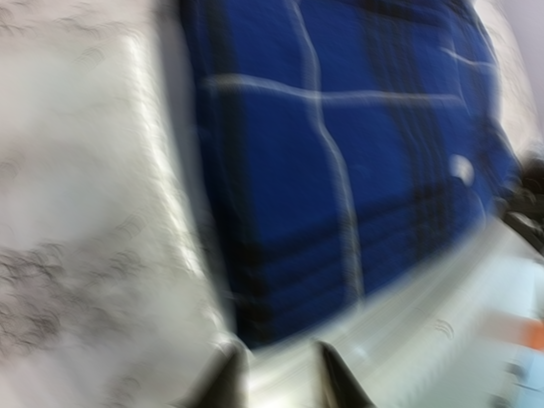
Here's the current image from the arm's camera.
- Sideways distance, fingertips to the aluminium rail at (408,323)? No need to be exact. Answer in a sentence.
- Compared with the fingertips, the aluminium rail at (408,323) sits off to the side by 9 cm right.
